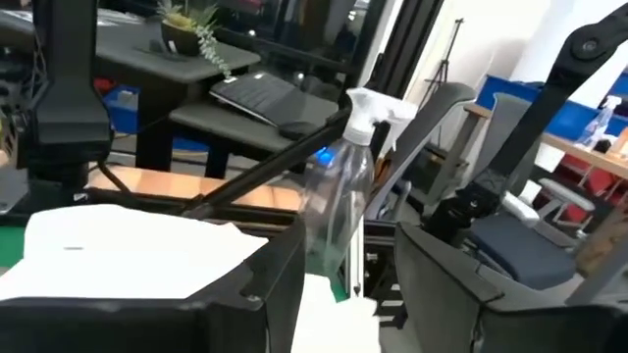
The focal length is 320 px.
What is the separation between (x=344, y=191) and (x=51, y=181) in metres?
0.335

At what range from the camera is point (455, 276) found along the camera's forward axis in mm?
67

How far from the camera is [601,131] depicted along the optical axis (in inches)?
58.72

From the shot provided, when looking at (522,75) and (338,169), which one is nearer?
(338,169)

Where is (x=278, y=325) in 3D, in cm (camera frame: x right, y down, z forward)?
(-0.8, 3.0, 6.6)

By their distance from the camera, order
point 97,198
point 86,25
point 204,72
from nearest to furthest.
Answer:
point 86,25 → point 97,198 → point 204,72

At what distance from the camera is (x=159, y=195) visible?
18.26 inches

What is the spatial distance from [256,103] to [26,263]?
23.57 inches

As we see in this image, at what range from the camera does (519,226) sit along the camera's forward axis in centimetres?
146.9

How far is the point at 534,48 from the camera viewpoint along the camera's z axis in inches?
85.76

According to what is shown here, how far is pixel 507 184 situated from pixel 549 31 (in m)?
2.264

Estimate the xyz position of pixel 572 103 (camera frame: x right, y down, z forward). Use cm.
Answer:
(131.0, -39.3, 160.7)

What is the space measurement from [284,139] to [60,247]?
0.484 metres

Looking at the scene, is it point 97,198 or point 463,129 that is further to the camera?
point 463,129

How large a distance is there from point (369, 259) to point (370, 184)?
20.0 centimetres

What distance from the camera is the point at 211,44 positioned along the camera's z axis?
0.745m

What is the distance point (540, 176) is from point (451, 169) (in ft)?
1.739

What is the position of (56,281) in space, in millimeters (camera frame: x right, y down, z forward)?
(-170, 66, 205)

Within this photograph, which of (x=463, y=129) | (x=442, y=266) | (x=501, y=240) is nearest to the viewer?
(x=442, y=266)

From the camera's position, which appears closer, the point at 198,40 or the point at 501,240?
the point at 198,40

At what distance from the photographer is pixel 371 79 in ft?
1.245

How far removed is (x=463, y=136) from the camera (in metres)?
2.104

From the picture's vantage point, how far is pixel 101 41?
664 millimetres
